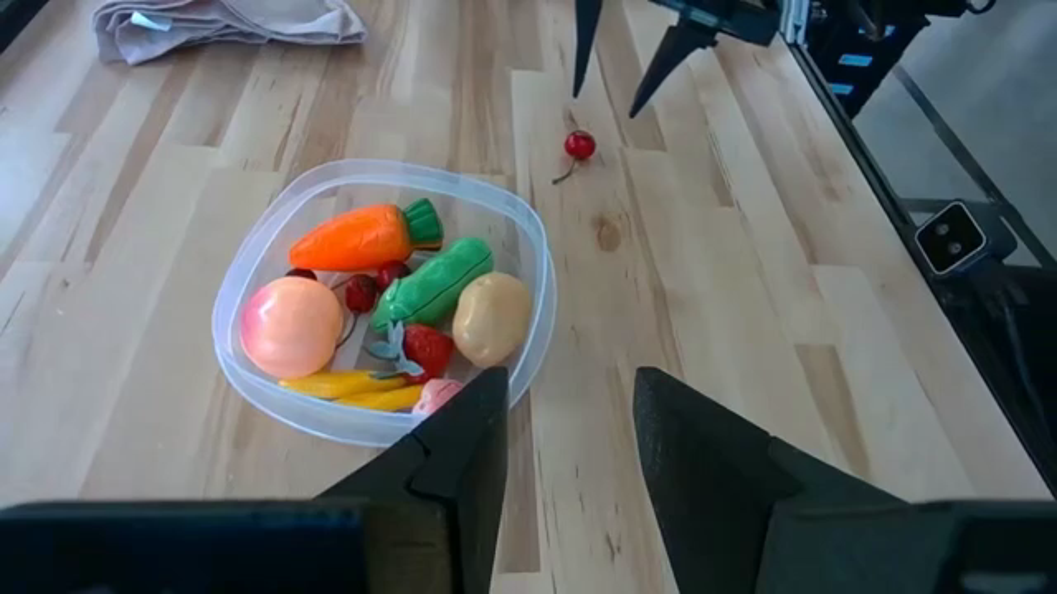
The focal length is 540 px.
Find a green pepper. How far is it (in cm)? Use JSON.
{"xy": [433, 282], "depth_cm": 31.6}
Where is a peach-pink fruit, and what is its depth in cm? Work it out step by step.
Pixel: (291, 324)
Edge pixels: (267, 373), (313, 280)
Apparent size = √((313 - 267)² + (373 - 280)²) = 104 px
Physical size ≈ 5.5 cm
Depth = focal length × physical size / apparent size = 540 × 5.5 / 104 = 28.6 cm
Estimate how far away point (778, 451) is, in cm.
7.0
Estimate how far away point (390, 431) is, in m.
0.28
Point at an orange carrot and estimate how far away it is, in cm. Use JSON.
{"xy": [352, 236], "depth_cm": 31.8}
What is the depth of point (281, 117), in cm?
42.9
